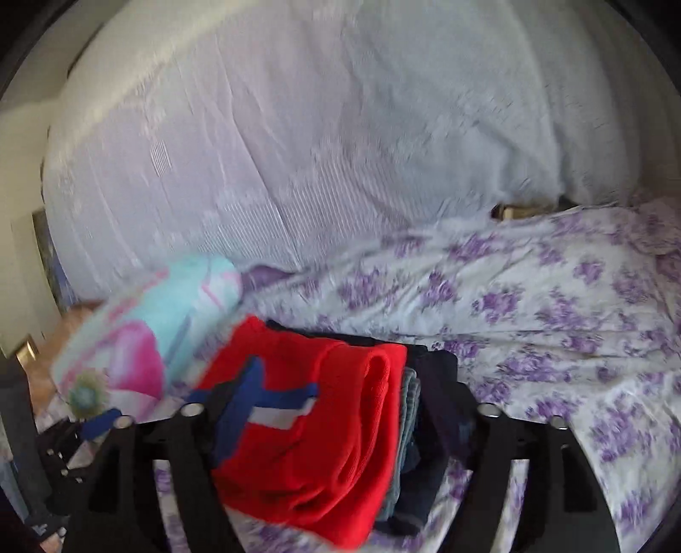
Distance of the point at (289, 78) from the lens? roughly 31.0 cm
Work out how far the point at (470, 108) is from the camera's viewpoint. roughly 24.6 cm
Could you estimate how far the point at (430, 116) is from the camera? roughly 27.2 cm
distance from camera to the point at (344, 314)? roughly 34.6 cm
